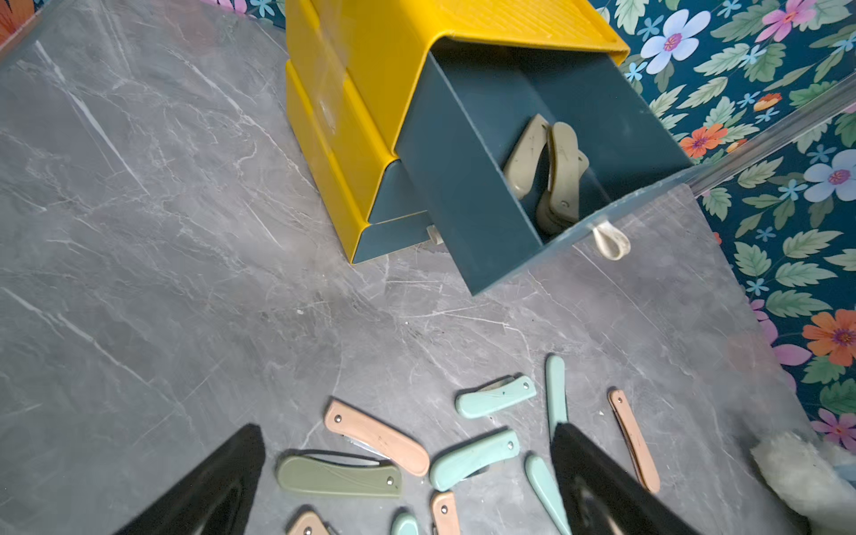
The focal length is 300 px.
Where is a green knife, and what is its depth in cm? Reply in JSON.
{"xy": [307, 474], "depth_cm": 23.4}
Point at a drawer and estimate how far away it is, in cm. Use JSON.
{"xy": [527, 88], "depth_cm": 27.3}
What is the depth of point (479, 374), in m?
0.320
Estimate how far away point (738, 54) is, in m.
0.507
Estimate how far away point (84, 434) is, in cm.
20.2
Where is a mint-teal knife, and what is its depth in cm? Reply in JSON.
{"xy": [509, 391], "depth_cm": 31.6}
